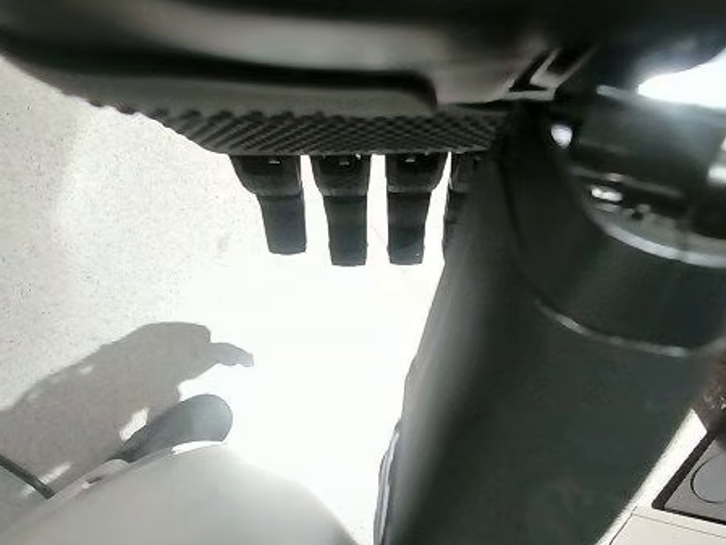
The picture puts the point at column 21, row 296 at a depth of 57 cm.
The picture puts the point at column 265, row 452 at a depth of 62 cm.
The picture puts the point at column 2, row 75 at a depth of 60 cm.
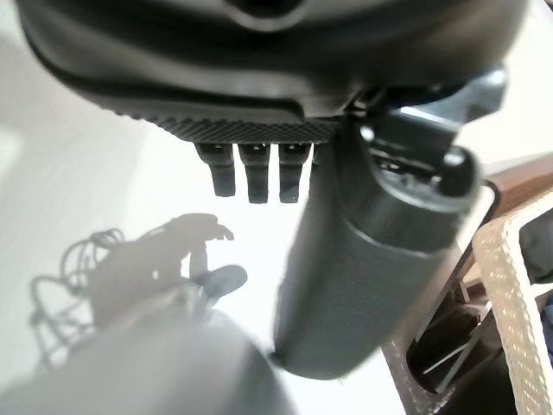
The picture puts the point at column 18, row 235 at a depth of 51 cm.
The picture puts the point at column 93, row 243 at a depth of 54 cm.
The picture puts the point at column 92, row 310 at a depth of 52 cm.
